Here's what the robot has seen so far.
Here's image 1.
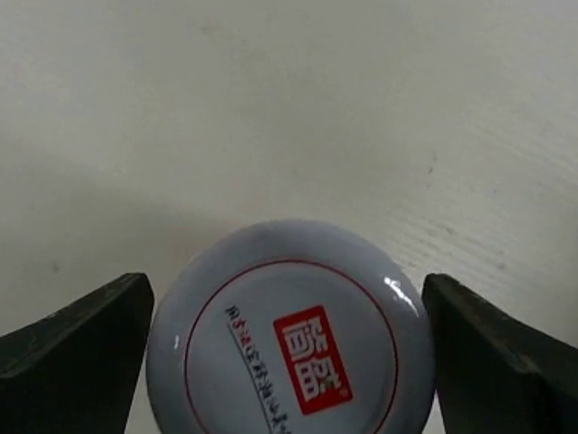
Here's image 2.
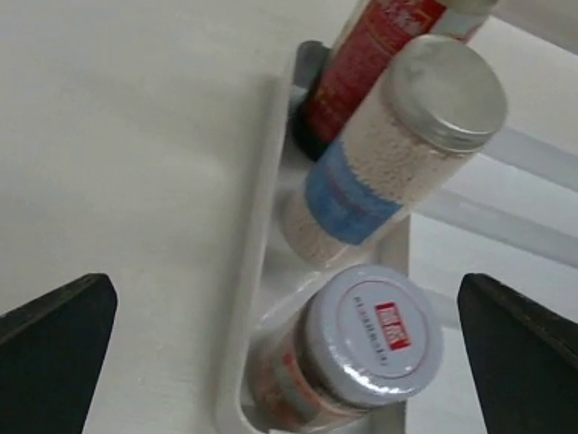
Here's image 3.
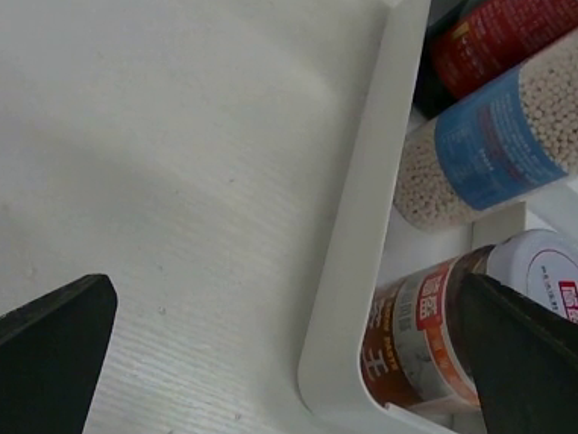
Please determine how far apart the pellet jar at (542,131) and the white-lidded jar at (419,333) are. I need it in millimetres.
about 101 mm

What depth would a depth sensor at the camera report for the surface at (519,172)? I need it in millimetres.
about 261 mm

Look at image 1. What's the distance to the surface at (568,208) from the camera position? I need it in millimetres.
about 221 mm

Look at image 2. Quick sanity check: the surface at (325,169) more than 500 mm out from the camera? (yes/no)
no

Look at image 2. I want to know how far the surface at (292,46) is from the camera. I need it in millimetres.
about 466 mm

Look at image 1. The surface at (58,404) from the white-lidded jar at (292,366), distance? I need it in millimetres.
about 46 mm

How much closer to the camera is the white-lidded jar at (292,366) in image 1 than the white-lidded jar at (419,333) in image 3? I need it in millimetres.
99 mm

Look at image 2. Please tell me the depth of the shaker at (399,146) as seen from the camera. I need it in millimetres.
about 271 mm

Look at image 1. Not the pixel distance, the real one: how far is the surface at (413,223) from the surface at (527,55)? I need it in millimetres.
about 80 mm

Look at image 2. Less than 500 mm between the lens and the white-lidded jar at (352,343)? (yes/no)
yes

